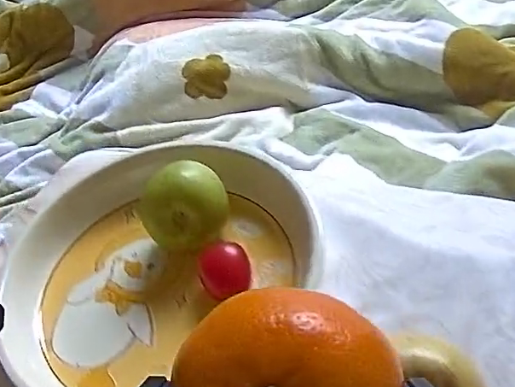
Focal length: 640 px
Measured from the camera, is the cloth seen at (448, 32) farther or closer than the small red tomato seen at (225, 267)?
farther
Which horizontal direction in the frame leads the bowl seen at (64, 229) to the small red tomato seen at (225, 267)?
right
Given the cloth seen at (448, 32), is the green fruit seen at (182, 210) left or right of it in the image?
left
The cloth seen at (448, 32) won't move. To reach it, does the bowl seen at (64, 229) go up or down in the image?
up
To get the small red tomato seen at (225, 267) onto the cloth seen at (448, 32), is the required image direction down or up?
up
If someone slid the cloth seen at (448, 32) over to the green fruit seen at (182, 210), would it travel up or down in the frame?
down
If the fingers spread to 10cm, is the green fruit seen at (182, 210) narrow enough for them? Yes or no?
yes
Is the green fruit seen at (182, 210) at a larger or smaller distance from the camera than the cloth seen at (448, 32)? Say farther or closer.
closer
